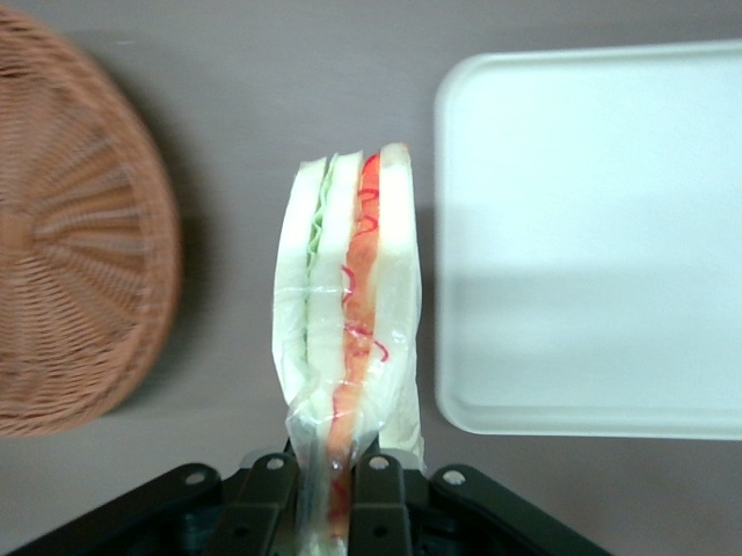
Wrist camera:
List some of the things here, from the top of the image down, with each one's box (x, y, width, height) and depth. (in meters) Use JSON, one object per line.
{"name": "brown wicker basket", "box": [0, 7, 180, 429], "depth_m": 0.332}
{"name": "white plastic tray", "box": [436, 42, 306, 396], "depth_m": 0.306}

